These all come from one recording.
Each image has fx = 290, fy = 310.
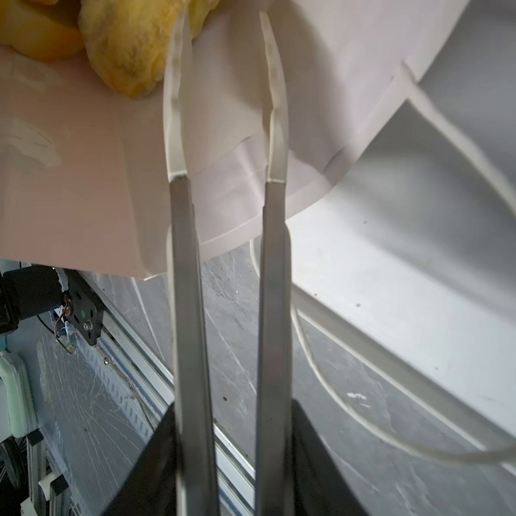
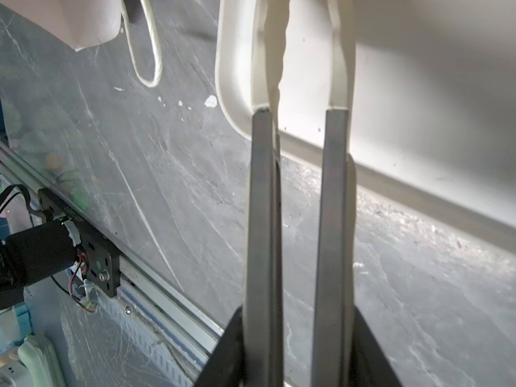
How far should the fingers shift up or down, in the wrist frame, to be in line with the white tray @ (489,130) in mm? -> 40 up
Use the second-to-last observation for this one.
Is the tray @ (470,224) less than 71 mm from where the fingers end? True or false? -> False
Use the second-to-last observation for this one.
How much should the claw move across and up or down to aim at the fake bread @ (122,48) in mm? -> 53 left and 107 up
